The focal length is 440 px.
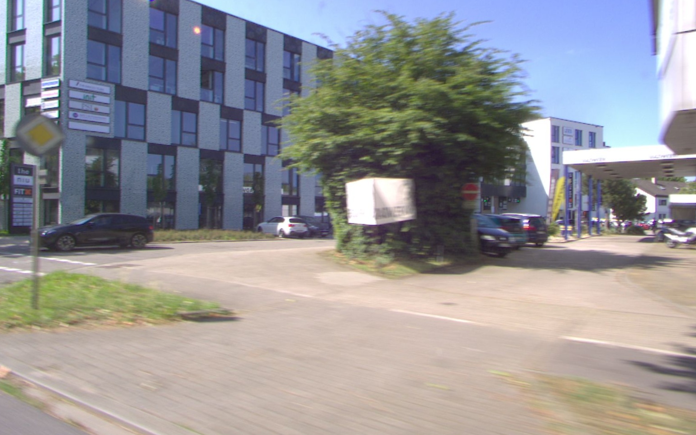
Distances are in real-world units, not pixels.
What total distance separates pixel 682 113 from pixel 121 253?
18.2m

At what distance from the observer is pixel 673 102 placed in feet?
37.1

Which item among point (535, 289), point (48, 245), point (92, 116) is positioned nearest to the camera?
point (535, 289)

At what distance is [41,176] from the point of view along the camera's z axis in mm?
31200

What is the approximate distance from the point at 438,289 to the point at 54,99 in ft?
105

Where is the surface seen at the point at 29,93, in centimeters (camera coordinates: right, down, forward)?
(-2256, -846, 3199)

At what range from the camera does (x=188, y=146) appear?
3601 centimetres

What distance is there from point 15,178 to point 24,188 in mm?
678

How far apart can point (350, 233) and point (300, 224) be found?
15050 mm

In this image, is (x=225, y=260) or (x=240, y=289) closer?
(x=240, y=289)

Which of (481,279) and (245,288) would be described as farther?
(481,279)

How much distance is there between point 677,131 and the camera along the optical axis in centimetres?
1318

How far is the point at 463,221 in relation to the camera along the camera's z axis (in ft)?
51.6

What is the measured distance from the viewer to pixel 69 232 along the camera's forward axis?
17.4 metres

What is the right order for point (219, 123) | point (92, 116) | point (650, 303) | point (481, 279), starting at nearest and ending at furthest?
point (650, 303) → point (481, 279) → point (92, 116) → point (219, 123)

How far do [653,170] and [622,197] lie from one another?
46.4ft

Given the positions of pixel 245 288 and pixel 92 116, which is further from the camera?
pixel 92 116

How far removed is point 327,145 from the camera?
15543 millimetres

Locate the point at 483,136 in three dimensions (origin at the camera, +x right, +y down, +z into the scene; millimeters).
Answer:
(4465, -2554, 14421)

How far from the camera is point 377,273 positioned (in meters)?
11.6

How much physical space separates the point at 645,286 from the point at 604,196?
38333 mm

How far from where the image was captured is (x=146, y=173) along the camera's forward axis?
111 feet

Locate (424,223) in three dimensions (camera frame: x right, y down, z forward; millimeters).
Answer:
(2600, 200, 15045)
